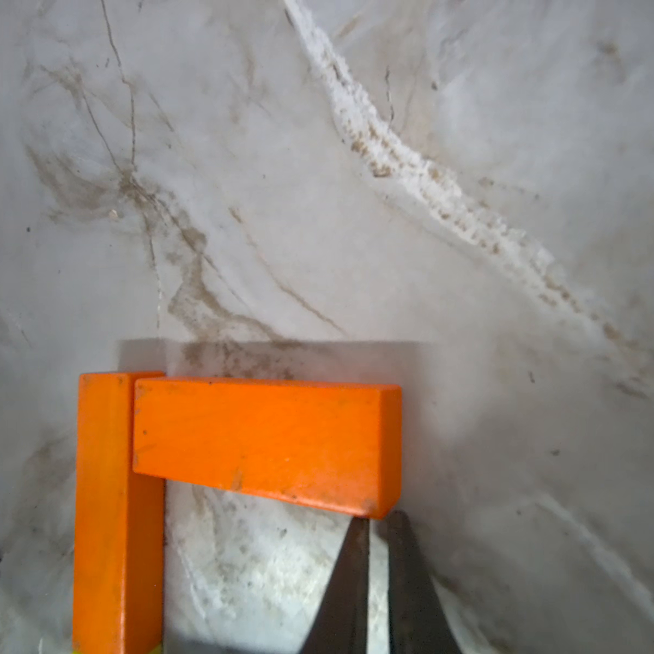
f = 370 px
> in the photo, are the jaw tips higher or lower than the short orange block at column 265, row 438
Lower
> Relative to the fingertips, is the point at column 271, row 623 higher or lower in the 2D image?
Lower
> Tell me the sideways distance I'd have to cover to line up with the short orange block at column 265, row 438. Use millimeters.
left by 32
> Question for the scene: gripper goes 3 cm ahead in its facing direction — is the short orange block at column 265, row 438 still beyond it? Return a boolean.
False
